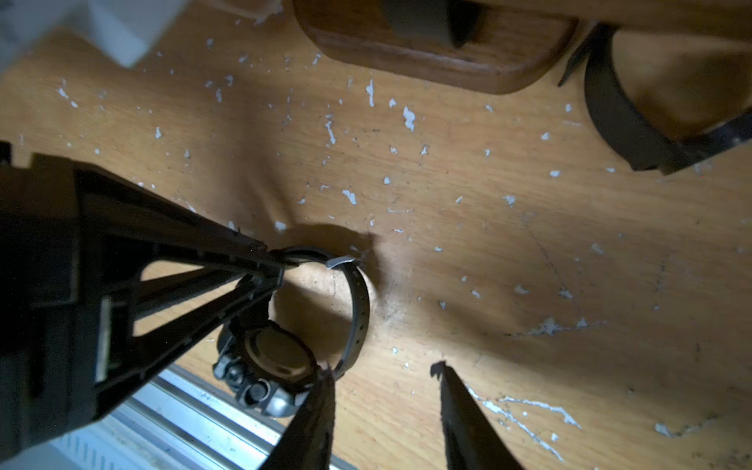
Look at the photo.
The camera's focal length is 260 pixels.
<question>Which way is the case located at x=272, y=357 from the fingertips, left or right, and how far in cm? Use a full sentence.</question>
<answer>To line the gripper up with the case located at x=272, y=357, it needs to move 5.6 centimeters left.</answer>
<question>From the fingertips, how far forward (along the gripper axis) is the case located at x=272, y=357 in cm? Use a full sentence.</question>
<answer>The approach depth from the fingertips to the case located at x=272, y=357 is about 3.0 centimeters.</answer>
